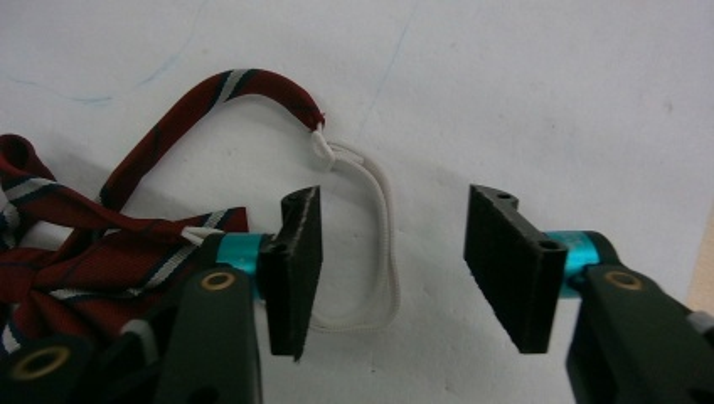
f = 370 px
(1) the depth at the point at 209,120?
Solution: 12.8cm
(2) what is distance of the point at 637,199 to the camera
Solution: 12.8cm
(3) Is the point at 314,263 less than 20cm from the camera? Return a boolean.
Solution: True
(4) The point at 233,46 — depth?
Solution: 13.3cm
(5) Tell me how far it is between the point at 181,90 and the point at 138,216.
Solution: 4.6cm
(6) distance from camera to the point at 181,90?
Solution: 12.9cm
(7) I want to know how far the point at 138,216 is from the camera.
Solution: 12.1cm
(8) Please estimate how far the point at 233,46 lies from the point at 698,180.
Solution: 17.4cm
